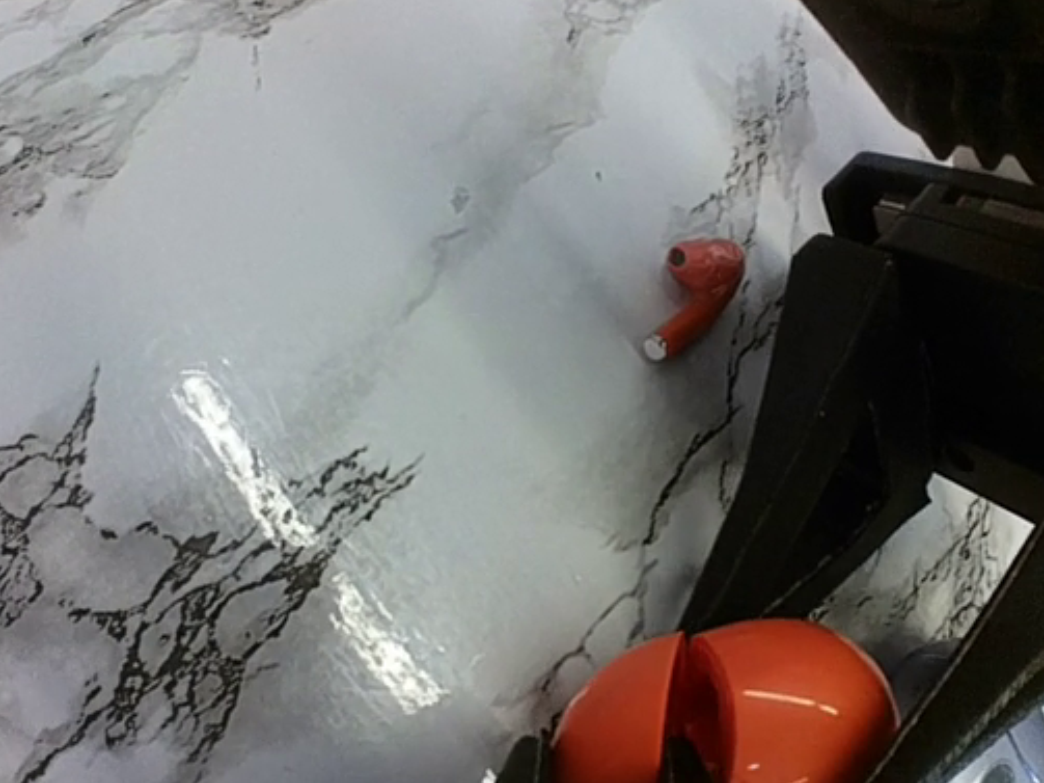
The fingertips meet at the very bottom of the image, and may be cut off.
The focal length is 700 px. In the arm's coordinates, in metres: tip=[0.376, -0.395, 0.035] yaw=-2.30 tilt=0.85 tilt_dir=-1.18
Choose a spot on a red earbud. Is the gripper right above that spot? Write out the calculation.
Red earbud: pixel (706, 268)
Where the gripper would land: (605, 767)
Error right in the picture ≈ 0.030 m
Error up in the picture ≈ 0.093 m
Picture right, in the arm's axes = (cos(yaw), sin(yaw)) = (cos(-2.30), sin(-2.30)) = (-0.666, -0.746)
Picture up, in the arm's axes = (-sin(yaw), cos(yaw)) = (0.746, -0.666)
Move = error right × picture right + error up × picture up = 0.030 × (-0.666, -0.746) + 0.093 × (0.746, -0.666) = (0.049, -0.084) m
Target = tip + move = (0.376, -0.395) + (0.049, -0.084) = (0.425, -0.479) m
Length of the move = √(0.049² + (-0.084)²) = 0.097 m
Lined up (within 0.02 m)? 0.097 ≥ 0.02, so no
